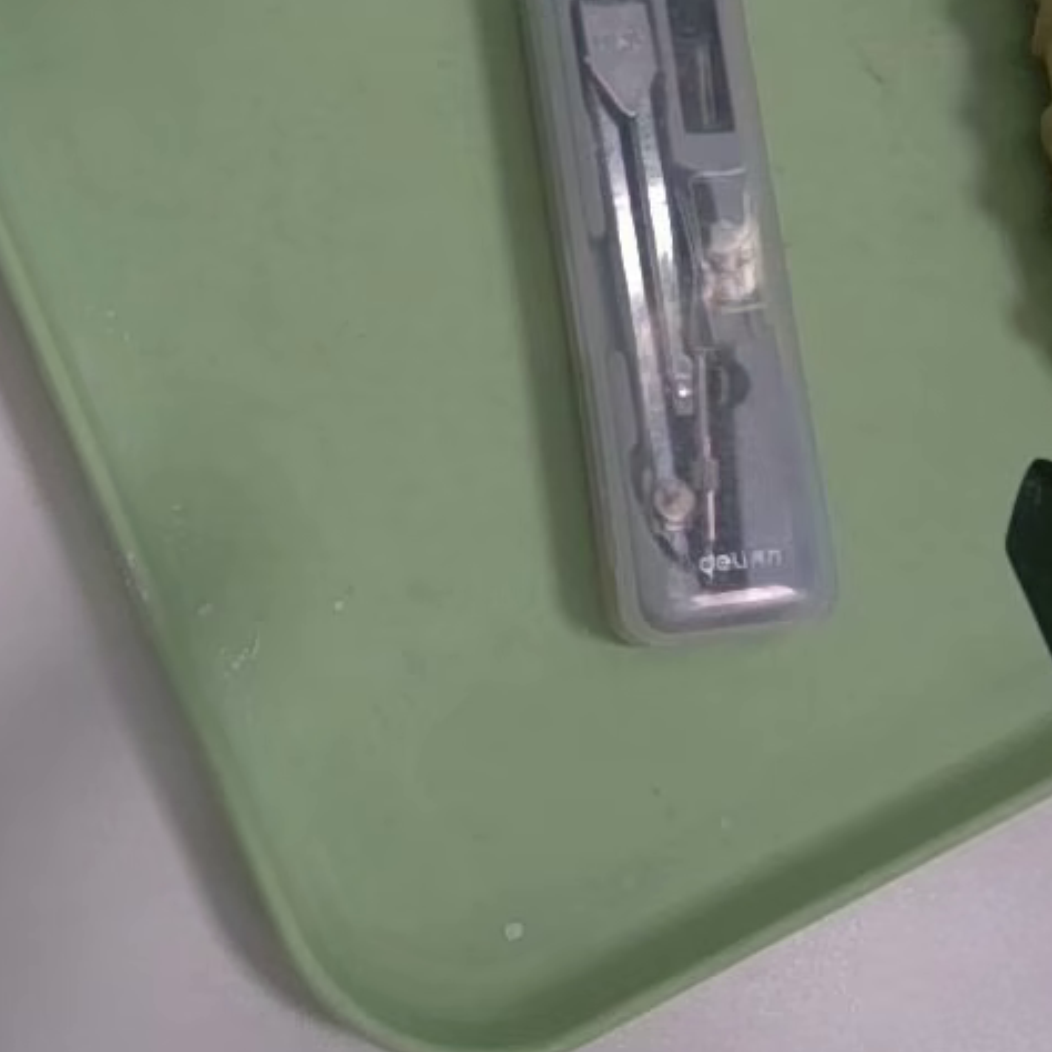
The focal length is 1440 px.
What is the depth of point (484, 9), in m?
0.241
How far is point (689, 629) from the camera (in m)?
0.222
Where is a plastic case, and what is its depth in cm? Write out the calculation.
Location: (658, 163)
Endpoints: (561, 270), (779, 240)
Apparent span = sqrt((779 - 561)^2 + (270 - 240)^2) = 220 px
Real span ≈ 3.7 cm
Distance = focal length * real span / apparent span = 1440 * 3.7 / 220 = 24.2 cm
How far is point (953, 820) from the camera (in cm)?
23.4
